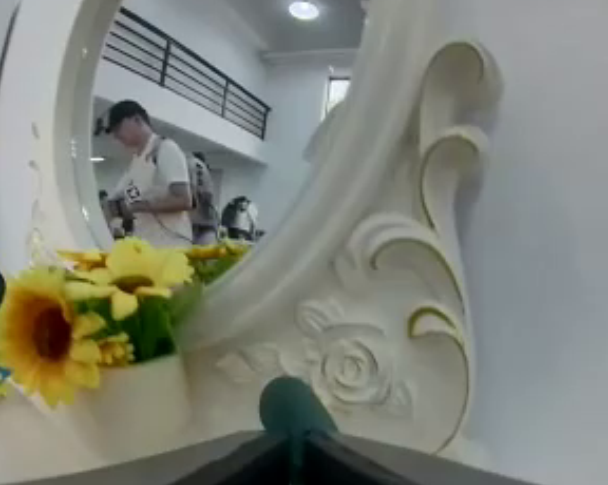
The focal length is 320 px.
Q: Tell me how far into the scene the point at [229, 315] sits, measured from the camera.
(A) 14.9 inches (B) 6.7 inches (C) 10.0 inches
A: C
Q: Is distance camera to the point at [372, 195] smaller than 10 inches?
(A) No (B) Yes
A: B
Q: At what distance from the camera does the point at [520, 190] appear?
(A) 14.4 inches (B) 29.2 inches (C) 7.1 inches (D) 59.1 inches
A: C
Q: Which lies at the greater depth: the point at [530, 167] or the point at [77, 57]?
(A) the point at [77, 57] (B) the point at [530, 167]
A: A
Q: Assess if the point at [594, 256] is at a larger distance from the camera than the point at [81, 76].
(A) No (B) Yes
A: A
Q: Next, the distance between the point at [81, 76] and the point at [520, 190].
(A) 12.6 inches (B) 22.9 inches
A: B
